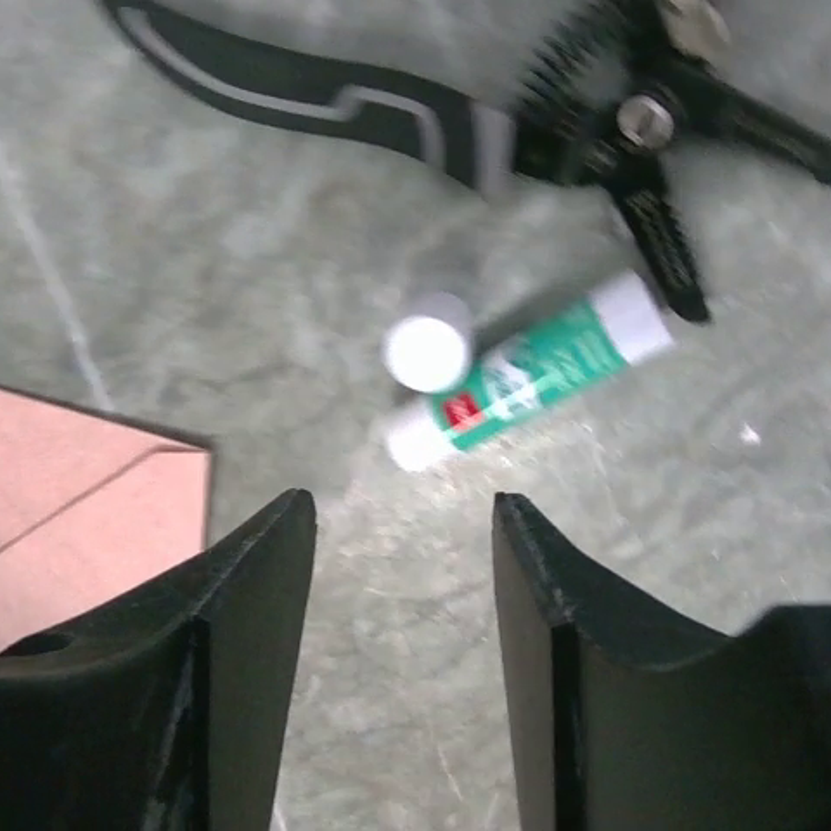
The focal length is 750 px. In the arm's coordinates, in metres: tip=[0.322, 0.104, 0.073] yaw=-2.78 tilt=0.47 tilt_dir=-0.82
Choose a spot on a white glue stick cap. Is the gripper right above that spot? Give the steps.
White glue stick cap: at (431, 338)
Going straight down, the gripper lands at: (444, 411)
Error right in the image ≈ -0.003 m
Error up in the image ≈ 0.020 m
Image right, in the arm's axes = (cos(yaw), sin(yaw)) = (cos(-2.78), sin(-2.78)) = (-0.935, -0.354)
Image up, in the arm's axes = (-sin(yaw), cos(yaw)) = (0.354, -0.935)
Move = error right · image right + error up · image up = -0.003 · (-0.935, -0.354) + 0.020 · (0.354, -0.935) = (0.010, -0.018) m
Goal = tip + move = (0.322, 0.104) + (0.010, -0.018) = (0.332, 0.086) m
Length of the move = √(0.010² + (-0.018)²) = 0.021 m
Lined up (within 0.02 m)? 0.021 ≥ 0.02, so no
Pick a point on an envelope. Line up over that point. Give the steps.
Envelope: at (54, 497)
Going straight down, the gripper lands at: (444, 411)
Error right in the image ≈ -0.131 m
Error up in the image ≈ -0.047 m
Image right, in the arm's axes = (cos(yaw), sin(yaw)) = (cos(-2.78), sin(-2.78)) = (-0.935, -0.354)
Image up, in the arm's axes = (-sin(yaw), cos(yaw)) = (0.354, -0.935)
Move = error right · image right + error up · image up = -0.131 · (-0.935, -0.354) + (-0.047) · (0.354, -0.935) = (0.106, 0.090) m
Goal = tip + move = (0.322, 0.104) + (0.106, 0.090) = (0.428, 0.194) m
Length of the move = √(0.106² + 0.090²) = 0.139 m
Lined up before moving (within 0.02 m)? 0.139 ≥ 0.02, so no
